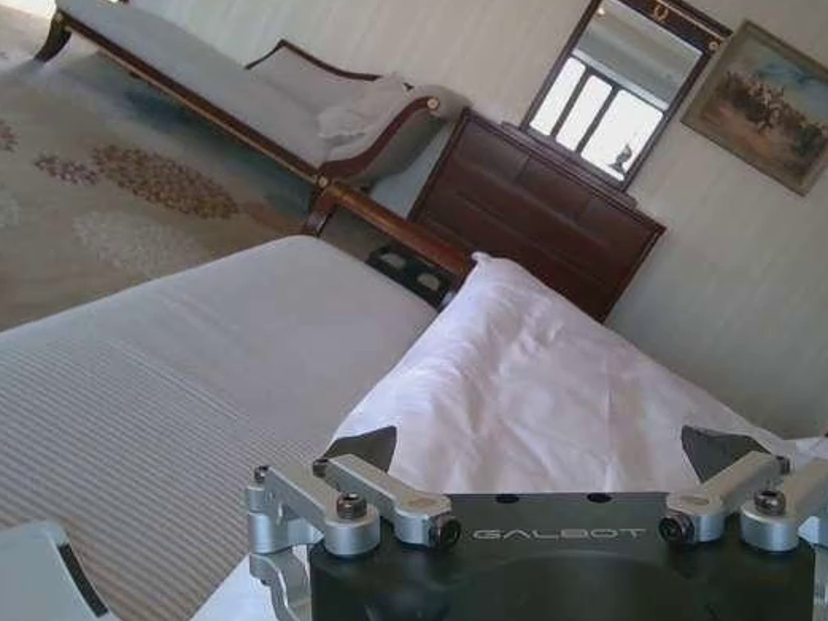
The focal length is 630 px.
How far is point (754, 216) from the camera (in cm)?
351.4
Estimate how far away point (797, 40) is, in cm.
328.1
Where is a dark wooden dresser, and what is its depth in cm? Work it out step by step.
Pixel: (498, 196)
Endpoints: (439, 161), (638, 268)
Apparent size = √((638 − 439)² + (268 − 161)²) = 226 px
Physical size ≈ 114.0 cm
Distance = focal length × physical size / apparent size = 630 × 114.0 / 226 = 317.8 cm
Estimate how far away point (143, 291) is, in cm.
103.4
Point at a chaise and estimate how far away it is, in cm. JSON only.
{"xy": [269, 104], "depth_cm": 310.6}
